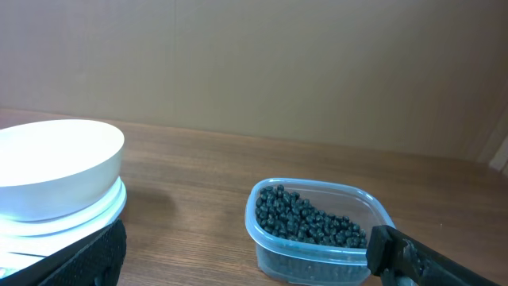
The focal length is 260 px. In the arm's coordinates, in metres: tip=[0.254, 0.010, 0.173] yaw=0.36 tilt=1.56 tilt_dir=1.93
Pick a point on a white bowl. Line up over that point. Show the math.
White bowl: pixel (60, 154)
Spot straight below the gripper: below the image
Offset right in the image ~ -0.269 m
Offset up in the image ~ 0.253 m
Image right, in the arm's axes = (cos(yaw), sin(yaw)) = (cos(0.36), sin(0.36)) = (0.936, 0.352)
Image up, in the arm's axes = (-sin(yaw), cos(yaw)) = (-0.352, 0.936)
Move = offset right * image right + offset up * image up = -0.269 * (0.936, 0.352) + 0.253 * (-0.352, 0.936) = (-0.341, 0.142) m
Target = tip + move = (0.254, 0.010) + (-0.341, 0.142) = (-0.087, 0.152) m
Length of the move = sqrt((-0.341)**2 + 0.142**2) = 0.369 m
Lined up already (within 0.02 m)? 0.369 >= 0.02, so no
